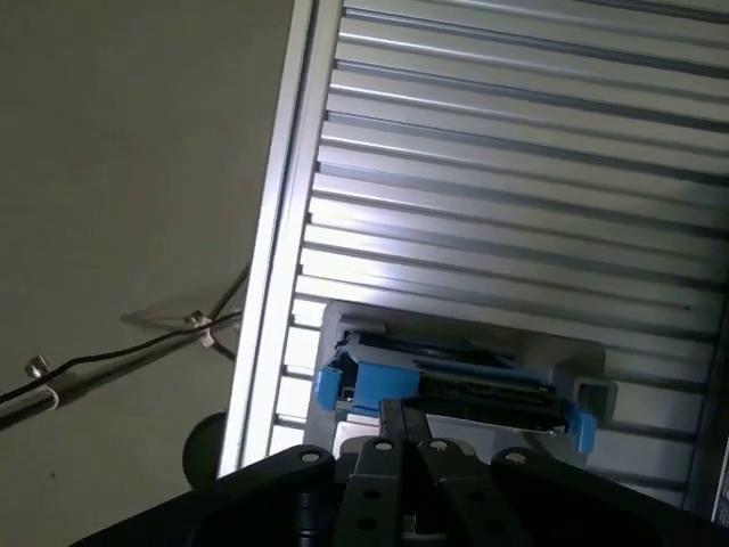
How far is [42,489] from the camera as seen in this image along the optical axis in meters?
1.189

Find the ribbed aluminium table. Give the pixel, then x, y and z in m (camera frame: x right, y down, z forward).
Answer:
(513, 172), at (0.112, -0.079, 0.339)

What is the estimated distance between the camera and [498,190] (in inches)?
13.38

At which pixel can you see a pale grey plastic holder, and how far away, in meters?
[595, 393], 0.308 meters

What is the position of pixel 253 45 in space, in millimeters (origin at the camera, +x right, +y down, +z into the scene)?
(-297, -606, 1162)

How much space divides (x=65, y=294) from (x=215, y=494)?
1.334 m

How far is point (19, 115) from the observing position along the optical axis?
3.807 feet

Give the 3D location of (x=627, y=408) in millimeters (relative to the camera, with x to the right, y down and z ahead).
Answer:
(201, 102, 342)

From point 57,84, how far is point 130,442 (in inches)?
38.08

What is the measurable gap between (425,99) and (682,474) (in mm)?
351

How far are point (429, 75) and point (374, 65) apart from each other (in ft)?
0.143

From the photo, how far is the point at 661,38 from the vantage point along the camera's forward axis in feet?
1.092

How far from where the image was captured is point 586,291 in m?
0.340

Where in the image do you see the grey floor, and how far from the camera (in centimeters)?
(127, 158), 116.5 centimeters

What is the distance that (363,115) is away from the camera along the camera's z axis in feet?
1.123

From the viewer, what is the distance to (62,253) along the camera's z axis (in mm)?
1170

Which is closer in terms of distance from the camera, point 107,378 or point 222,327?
point 107,378

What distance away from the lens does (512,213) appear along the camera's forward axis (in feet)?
1.115

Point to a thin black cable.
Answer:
(128, 351)

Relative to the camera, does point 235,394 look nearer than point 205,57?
Yes

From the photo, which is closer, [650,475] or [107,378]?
[650,475]
